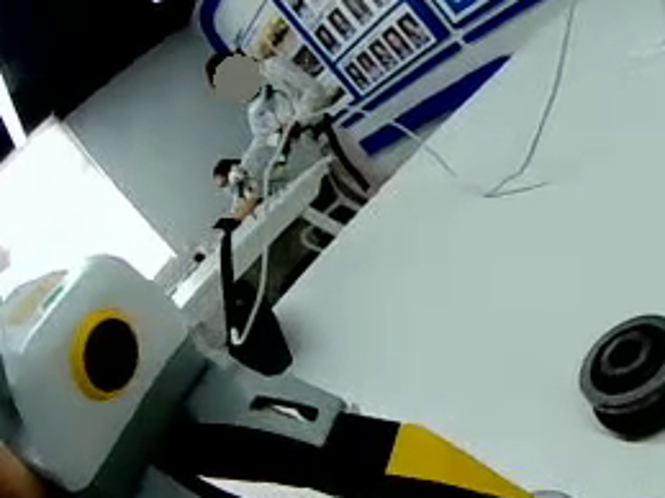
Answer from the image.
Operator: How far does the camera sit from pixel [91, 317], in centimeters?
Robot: 15.0 cm.
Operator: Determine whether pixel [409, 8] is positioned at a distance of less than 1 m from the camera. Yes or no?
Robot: No.
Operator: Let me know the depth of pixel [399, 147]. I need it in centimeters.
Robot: 382.3 cm.
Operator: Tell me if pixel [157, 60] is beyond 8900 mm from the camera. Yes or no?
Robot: No.
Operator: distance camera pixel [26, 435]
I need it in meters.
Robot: 0.137 m.
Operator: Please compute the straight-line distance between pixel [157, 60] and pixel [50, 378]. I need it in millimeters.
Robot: 4900 mm.
